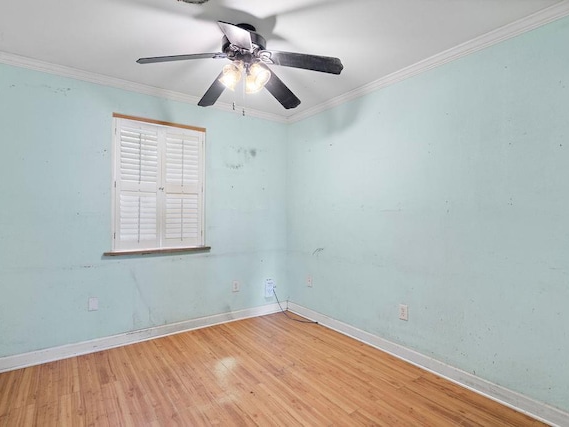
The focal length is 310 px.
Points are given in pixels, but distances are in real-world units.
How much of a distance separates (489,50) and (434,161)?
789mm

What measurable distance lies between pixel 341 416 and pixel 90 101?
3.09 m

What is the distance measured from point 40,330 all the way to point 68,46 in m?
2.19

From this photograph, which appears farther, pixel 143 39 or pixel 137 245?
pixel 137 245

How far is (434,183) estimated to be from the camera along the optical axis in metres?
2.38

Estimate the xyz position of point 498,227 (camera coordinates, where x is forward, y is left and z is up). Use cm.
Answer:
(202, -140, -9)

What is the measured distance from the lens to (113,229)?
9.08 ft

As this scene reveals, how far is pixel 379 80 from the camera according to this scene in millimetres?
2722

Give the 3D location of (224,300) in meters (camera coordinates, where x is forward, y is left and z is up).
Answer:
(3.40, 0.66, -0.96)

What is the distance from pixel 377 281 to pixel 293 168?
1.70 metres

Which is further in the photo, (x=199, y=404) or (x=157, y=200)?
(x=157, y=200)

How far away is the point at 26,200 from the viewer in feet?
7.90

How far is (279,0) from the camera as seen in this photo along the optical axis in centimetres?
170

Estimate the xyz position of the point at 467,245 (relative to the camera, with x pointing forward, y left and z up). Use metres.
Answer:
(2.18, -1.29, -0.23)

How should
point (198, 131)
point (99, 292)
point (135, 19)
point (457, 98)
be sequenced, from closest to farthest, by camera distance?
point (135, 19) → point (457, 98) → point (99, 292) → point (198, 131)

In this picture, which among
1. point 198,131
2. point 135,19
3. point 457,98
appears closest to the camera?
point 135,19

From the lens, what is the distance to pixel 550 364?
70.9 inches

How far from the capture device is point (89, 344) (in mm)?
2640

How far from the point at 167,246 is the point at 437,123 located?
8.67 feet

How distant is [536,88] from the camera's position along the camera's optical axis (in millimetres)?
1866

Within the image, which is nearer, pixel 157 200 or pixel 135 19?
pixel 135 19

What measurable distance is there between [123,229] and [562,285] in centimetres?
326

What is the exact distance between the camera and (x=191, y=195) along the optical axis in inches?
126
